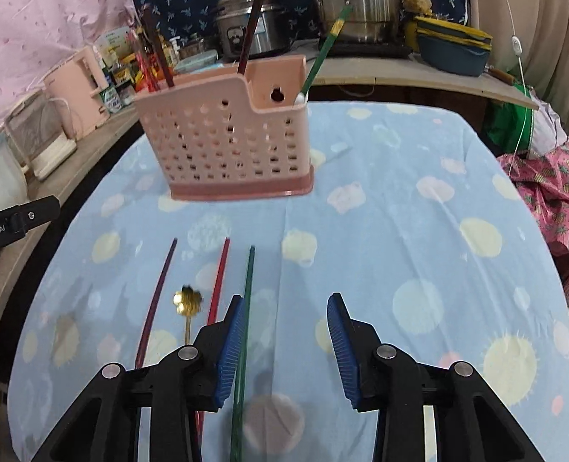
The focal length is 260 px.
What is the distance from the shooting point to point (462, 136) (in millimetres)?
350

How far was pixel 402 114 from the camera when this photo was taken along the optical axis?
409 millimetres

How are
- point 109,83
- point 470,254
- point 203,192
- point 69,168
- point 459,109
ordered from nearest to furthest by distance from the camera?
point 470,254 → point 203,192 → point 69,168 → point 459,109 → point 109,83

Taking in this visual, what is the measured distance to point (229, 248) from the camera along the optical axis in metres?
0.260

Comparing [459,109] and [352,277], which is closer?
[352,277]

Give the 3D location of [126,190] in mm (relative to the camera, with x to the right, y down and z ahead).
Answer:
(-253, -66, 367)

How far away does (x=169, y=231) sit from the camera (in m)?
0.291

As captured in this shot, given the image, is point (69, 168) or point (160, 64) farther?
point (69, 168)

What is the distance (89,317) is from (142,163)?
0.941 ft

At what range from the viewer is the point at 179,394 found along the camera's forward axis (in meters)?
0.057

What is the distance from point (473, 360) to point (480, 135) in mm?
816

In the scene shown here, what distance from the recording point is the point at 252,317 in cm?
20.9

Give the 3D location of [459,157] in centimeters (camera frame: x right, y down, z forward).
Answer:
(25.2, -10.8, 31.1)

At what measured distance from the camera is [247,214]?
0.944 feet

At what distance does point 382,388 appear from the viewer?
6.4 centimetres

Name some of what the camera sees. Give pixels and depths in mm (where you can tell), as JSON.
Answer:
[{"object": "green chopstick", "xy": [244, 334]}, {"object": "pink utensil caddy", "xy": [218, 143], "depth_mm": 261}]

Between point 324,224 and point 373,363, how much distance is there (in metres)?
0.197

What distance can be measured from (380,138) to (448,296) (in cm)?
25.6
